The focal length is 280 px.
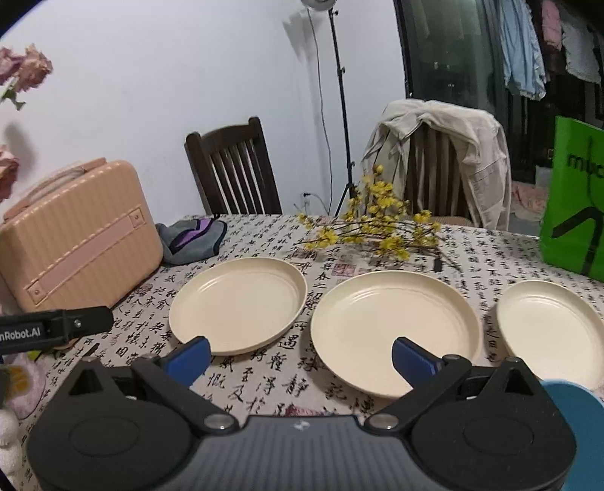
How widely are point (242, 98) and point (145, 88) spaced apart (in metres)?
0.496

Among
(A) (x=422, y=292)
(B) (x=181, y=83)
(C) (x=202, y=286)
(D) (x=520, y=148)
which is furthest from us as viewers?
(D) (x=520, y=148)

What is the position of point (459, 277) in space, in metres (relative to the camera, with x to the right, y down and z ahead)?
(0.248, 0.007, 0.398)

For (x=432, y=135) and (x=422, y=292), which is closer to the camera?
(x=422, y=292)

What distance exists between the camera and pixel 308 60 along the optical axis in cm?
138.7

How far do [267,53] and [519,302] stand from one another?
4.660 feet

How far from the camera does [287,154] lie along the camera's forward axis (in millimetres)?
1373

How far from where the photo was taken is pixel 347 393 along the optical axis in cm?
27.1

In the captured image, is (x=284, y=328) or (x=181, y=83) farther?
(x=181, y=83)

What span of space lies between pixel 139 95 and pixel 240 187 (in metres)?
0.526

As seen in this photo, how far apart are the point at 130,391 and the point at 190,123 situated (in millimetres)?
898

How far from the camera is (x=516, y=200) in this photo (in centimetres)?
235.6

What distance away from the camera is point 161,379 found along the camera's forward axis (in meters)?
0.071

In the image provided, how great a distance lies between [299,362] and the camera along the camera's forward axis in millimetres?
315

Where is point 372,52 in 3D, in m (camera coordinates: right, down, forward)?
(0.417, -1.325, 1.260)

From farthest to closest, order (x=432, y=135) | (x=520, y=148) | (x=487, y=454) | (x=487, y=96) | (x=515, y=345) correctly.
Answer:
(x=520, y=148) > (x=487, y=96) > (x=432, y=135) > (x=515, y=345) > (x=487, y=454)

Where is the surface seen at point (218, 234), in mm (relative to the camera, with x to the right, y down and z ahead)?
(-191, -87, 616)

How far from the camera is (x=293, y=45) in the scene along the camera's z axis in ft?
4.135

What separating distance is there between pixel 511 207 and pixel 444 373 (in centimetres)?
312.6

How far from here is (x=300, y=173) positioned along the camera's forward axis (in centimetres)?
154.4

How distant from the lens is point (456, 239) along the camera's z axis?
492 millimetres

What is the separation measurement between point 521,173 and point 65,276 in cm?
380.1

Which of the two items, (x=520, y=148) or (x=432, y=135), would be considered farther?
(x=520, y=148)
